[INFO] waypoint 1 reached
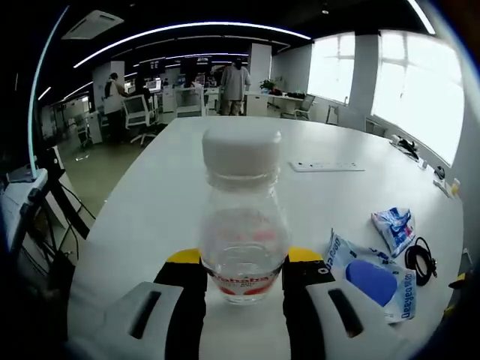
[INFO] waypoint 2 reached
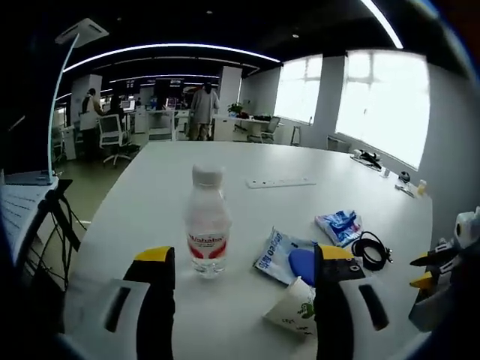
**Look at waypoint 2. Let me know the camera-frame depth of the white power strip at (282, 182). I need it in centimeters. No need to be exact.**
Estimated at 56 cm.

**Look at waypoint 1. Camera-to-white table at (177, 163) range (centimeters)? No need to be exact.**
The depth is 38 cm.

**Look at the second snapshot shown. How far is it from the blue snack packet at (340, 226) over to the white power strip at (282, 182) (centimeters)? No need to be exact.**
Straight line: 28 cm.

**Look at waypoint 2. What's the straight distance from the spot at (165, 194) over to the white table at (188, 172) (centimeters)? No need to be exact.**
Close to 15 cm.

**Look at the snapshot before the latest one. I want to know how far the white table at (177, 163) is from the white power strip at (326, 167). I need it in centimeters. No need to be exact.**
I get 42 cm.

